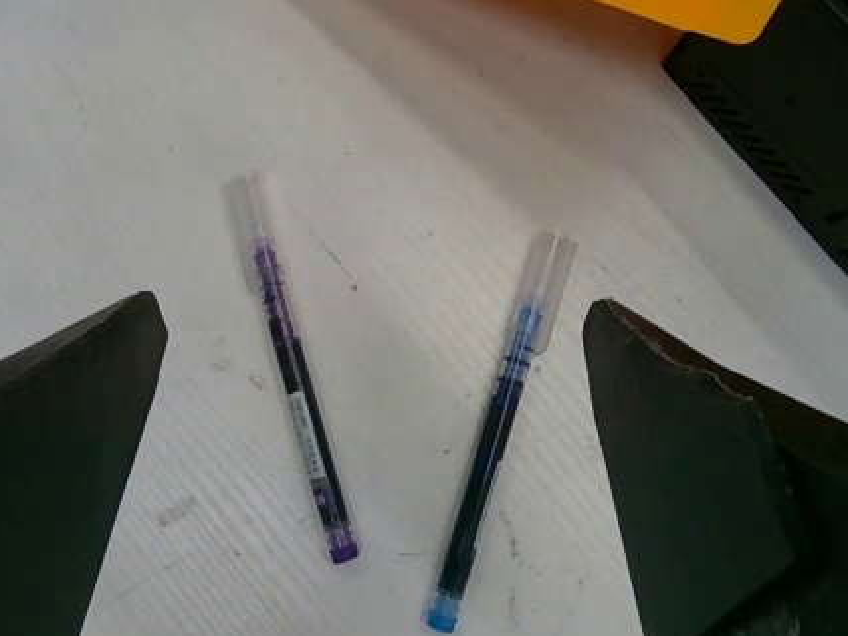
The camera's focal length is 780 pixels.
**Question:** Which appears later when sweeping across the photo from right to left, the purple pen at pixel (x=248, y=191) or the blue pen at pixel (x=551, y=254)?
**Answer:** the purple pen

**Question:** Put a dot at the midpoint of the purple pen at pixel (x=248, y=191) and the blue pen at pixel (x=551, y=254): is the purple pen at pixel (x=248, y=191) to the dot's left or right?
**Answer:** left

